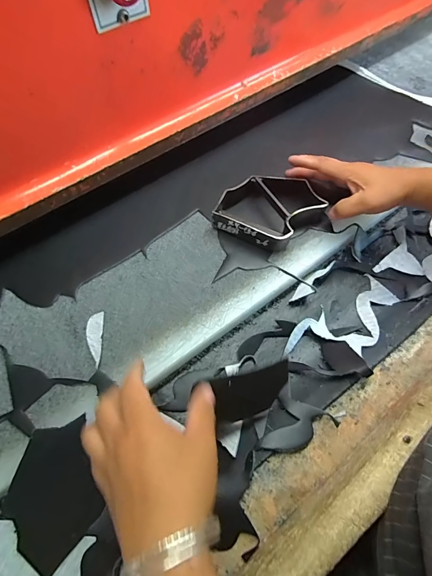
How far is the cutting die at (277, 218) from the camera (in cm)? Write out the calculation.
Edges: (212, 211), (322, 220)
True size: about 15.2 cm
Apparent size = sqrt((322 - 212)^2 + (220 - 211)^2) = 110 px
Focal length: about 310 px
Distance = focal length * true size / apparent size = 310 * 15.2 / 110 = 42.8 cm
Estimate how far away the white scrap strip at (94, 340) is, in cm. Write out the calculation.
Edges: (100, 312), (96, 369)
True size: about 6.9 cm
Apparent size = sqrt((100 - 96)^2 + (369 - 312)^2) = 57 px
Distance = focal length * true size / apparent size = 310 * 6.9 / 57 = 37.5 cm
